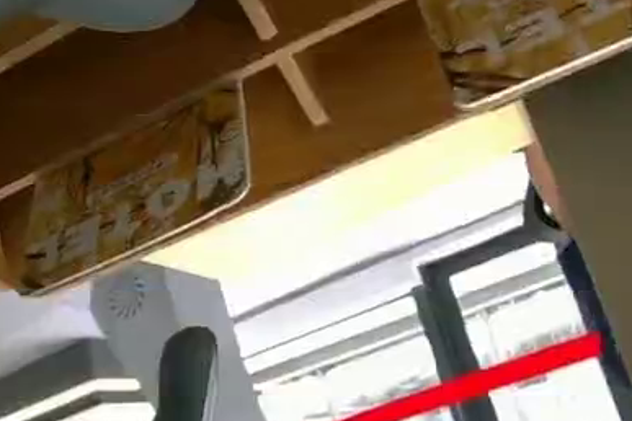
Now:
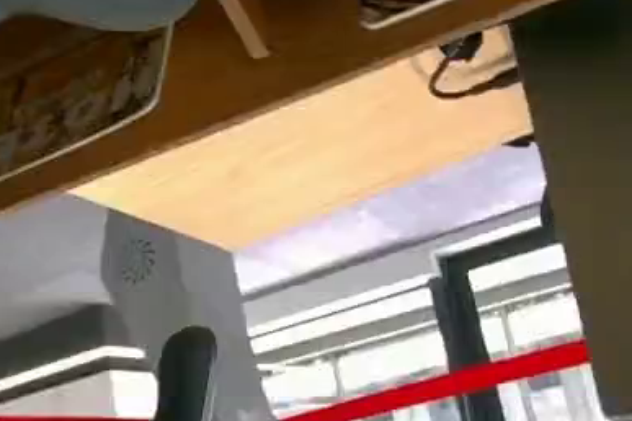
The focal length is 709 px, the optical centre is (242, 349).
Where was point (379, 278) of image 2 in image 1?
[363, 290]
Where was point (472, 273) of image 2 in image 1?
[454, 279]
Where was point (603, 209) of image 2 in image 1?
[623, 229]
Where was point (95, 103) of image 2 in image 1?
[178, 190]
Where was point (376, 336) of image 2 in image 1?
[363, 348]
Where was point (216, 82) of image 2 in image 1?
[275, 151]
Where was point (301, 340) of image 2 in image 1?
[291, 357]
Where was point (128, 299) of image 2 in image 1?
[117, 331]
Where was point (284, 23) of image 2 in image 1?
[340, 90]
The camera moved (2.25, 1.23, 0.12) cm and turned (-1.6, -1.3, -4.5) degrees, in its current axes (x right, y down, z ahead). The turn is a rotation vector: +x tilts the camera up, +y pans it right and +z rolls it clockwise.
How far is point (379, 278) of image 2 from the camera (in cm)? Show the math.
Same point in image 1: (363, 290)
Lens distortion: small
With the camera's turn undone = (363, 290) rotated by (1.6, 1.3, 4.5) degrees = (385, 280)
Disparity in x = 385 - 379 = 6 px, too small to triangulate
Estimated depth ≈ 394.7 cm
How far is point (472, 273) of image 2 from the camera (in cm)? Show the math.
Same point in image 1: (454, 279)
Lens distortion: small
With the camera's turn undone = (454, 279) rotated by (1.6, 1.3, 4.5) degrees = (478, 276)
Disparity in x = 478 - 472 = 6 px, too small to triangulate
Estimated depth ≈ 402.9 cm
